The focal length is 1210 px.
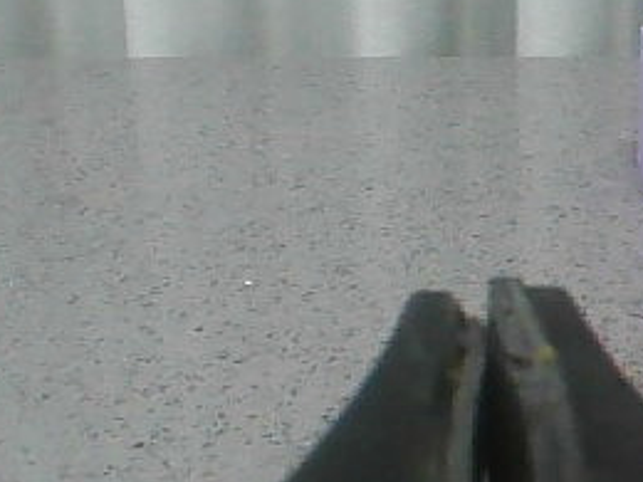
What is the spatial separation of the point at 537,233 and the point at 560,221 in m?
0.017

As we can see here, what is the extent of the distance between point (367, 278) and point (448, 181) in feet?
0.326

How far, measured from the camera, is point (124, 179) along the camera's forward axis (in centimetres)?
53.1

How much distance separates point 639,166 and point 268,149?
16.8 centimetres

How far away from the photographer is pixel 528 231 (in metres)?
0.452

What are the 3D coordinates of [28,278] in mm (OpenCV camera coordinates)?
(-99, 12, 441)

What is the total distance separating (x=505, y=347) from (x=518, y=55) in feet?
2.071

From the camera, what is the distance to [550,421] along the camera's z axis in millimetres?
92

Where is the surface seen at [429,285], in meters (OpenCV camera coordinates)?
(0.036, 0.015, 0.414)

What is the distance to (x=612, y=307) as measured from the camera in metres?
0.389

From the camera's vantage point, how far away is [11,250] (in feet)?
1.527

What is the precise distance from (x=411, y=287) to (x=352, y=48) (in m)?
0.344

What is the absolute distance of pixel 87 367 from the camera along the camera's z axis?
376mm

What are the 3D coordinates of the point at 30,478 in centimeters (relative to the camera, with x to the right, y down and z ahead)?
(-7.1, 5.8, 32.5)

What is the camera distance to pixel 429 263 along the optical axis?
0.431 meters

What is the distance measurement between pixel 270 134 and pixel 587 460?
1.652 ft

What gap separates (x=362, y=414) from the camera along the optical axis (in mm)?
96

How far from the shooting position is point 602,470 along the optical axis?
0.083m
